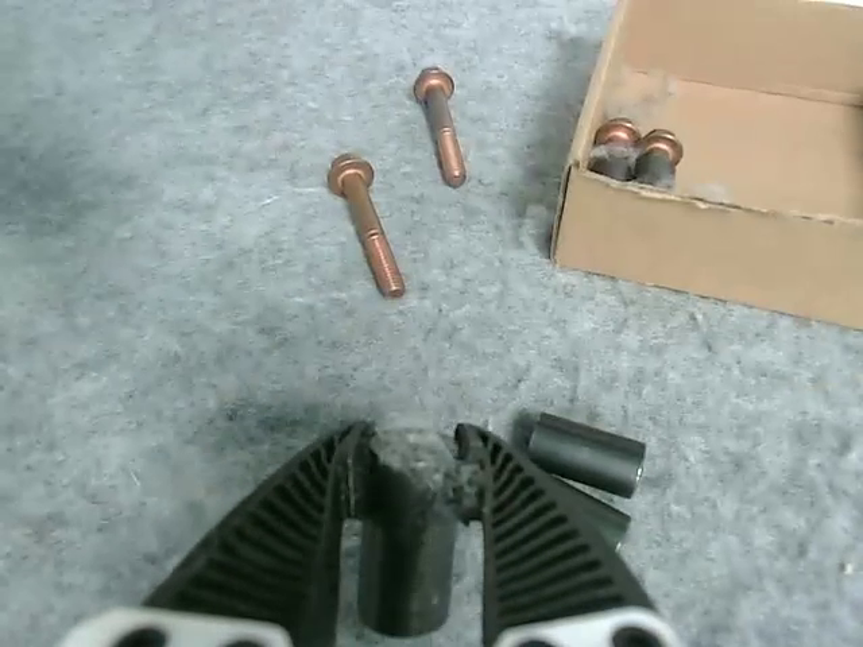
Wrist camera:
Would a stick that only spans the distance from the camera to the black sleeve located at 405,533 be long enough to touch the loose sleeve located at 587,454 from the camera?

No

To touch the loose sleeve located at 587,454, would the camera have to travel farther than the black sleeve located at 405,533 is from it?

Yes

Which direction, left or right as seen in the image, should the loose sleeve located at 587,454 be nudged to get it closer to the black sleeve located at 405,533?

Left

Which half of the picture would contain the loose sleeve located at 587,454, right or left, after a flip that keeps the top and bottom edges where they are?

Left

